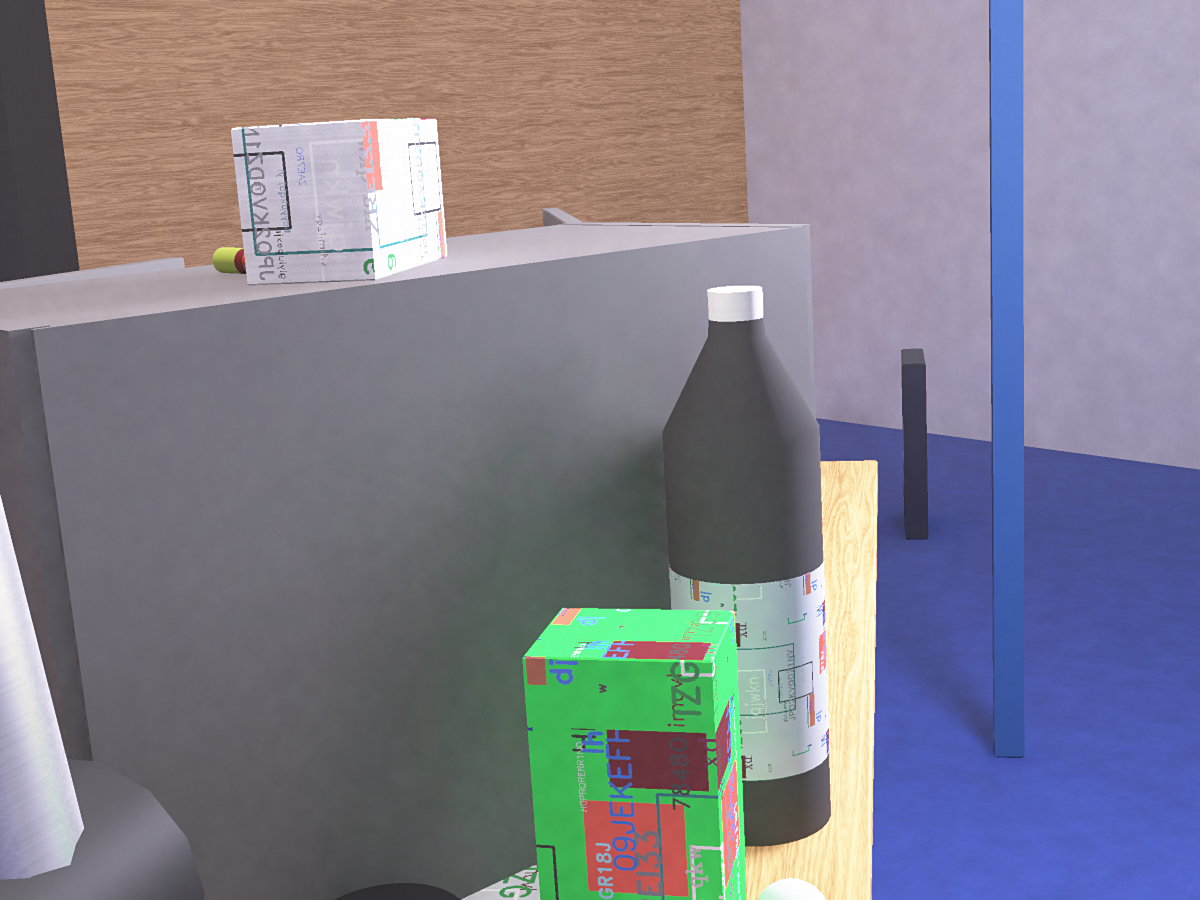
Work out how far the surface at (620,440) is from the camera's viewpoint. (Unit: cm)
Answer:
85.5
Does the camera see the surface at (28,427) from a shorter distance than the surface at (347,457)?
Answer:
yes
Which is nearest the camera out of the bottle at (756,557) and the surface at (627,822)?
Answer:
surface at (627,822)
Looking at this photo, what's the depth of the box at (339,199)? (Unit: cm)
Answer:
74.6
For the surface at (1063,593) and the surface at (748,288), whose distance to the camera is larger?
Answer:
surface at (1063,593)
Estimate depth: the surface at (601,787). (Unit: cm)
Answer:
67.6
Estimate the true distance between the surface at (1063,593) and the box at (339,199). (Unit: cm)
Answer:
274.2
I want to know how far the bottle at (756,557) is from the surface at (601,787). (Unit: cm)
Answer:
19.0
